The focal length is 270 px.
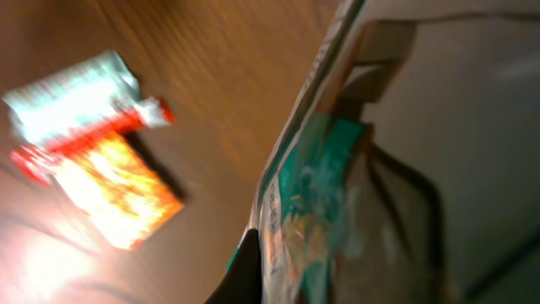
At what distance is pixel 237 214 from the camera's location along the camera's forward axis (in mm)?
338

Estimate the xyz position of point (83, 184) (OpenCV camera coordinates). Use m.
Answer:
(-0.191, 0.035, 0.281)

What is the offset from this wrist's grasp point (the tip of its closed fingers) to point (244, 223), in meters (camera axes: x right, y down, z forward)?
(-0.029, 0.055, 0.243)

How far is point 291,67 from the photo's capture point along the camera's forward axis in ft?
1.227

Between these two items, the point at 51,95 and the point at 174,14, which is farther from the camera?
the point at 174,14

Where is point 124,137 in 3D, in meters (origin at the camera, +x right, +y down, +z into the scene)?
(-0.167, -0.016, 0.319)

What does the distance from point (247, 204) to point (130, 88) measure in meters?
0.196

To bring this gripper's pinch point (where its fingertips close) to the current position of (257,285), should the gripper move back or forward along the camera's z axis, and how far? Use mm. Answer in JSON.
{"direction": "back", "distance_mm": 34}

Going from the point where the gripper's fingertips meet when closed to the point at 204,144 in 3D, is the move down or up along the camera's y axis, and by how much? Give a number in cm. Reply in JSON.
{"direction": "up", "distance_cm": 4.2}

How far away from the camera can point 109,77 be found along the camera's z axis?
0.304m

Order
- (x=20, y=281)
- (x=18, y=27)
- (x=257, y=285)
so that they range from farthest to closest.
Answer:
(x=18, y=27), (x=20, y=281), (x=257, y=285)

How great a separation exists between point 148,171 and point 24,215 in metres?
0.138

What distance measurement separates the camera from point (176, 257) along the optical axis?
318mm

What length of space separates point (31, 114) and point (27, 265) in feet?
0.522

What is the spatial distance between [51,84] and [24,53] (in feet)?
0.203

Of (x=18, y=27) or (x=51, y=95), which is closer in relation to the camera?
(x=51, y=95)

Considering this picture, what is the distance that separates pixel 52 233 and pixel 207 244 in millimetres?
166

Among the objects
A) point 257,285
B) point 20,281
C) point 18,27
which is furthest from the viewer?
point 18,27

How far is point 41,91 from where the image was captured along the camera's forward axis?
0.285 metres

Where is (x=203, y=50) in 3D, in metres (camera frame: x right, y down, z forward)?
(-0.082, -0.129, 0.351)

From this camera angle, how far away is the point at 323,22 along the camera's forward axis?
0.392 metres

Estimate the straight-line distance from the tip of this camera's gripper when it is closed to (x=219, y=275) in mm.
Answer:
264

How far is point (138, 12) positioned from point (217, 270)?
332 mm

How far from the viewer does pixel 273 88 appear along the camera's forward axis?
0.366 m

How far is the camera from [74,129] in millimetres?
286

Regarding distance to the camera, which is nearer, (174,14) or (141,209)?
(141,209)

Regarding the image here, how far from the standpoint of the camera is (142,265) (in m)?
0.309
